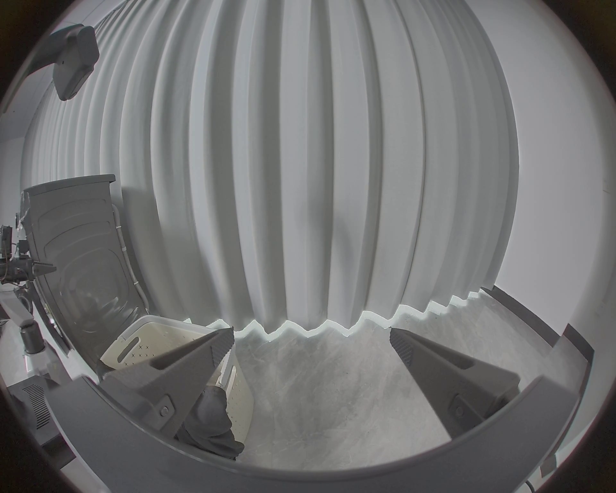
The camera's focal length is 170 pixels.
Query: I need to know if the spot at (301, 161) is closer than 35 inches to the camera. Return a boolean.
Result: True
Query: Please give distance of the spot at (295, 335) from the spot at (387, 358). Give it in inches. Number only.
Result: 18.2
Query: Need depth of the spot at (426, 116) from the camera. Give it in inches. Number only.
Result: 21.5
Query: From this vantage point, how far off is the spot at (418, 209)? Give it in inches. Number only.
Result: 24.6
